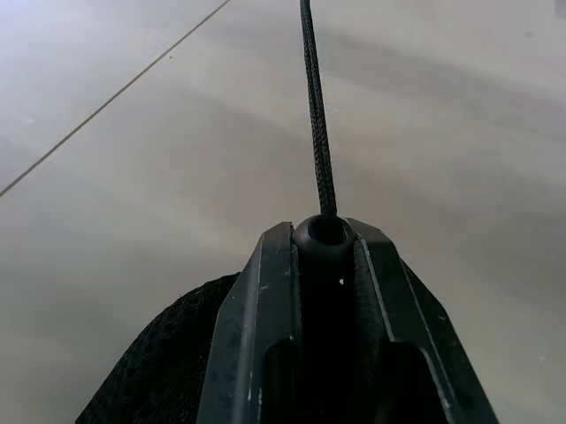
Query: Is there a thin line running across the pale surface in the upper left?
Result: Yes, a thin dark line runs diagonally across the surface there.
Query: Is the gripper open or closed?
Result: Nearly closed, on a dark object
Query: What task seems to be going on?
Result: The gripper seems to be holding or pulling a rounded black piece attached to a dark cord.
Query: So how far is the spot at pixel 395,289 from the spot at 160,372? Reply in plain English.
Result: About 2.3 inches apart.
